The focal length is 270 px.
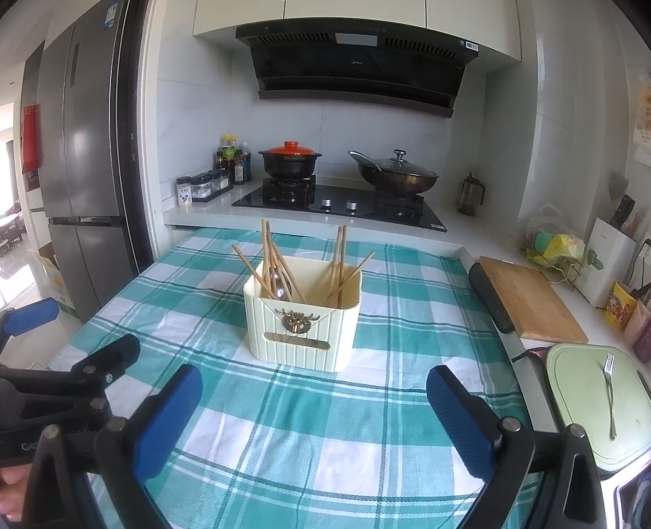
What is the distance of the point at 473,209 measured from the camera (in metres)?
1.126

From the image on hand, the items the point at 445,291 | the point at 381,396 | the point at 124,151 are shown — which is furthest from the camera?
the point at 124,151

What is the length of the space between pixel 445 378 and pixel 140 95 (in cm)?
102.1

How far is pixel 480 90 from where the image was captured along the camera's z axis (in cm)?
98.0

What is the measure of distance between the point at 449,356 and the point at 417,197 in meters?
0.698

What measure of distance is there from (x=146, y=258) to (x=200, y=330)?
2.159 ft

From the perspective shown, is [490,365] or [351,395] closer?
[351,395]

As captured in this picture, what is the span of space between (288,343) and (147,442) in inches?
13.09

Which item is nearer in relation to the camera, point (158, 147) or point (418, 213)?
point (158, 147)

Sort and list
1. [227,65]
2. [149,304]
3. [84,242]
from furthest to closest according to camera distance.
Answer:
[227,65] > [84,242] > [149,304]

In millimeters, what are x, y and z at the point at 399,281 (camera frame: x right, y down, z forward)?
(185, 41, 660)

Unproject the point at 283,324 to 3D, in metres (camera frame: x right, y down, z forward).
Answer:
(-0.057, 0.081, 0.362)

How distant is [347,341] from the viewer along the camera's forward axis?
1.232 ft

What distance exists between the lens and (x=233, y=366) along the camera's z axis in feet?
1.284

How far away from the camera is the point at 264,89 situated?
1.070 meters

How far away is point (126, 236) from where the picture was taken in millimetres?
869

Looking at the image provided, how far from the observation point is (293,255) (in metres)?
0.735

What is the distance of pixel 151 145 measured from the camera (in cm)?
72.0

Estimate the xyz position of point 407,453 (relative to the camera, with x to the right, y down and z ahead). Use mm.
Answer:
(111, 241, 280)

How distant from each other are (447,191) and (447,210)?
16.8cm

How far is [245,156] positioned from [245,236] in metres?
0.636

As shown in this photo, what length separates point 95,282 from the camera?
1.040 metres

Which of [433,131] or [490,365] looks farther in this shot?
[433,131]
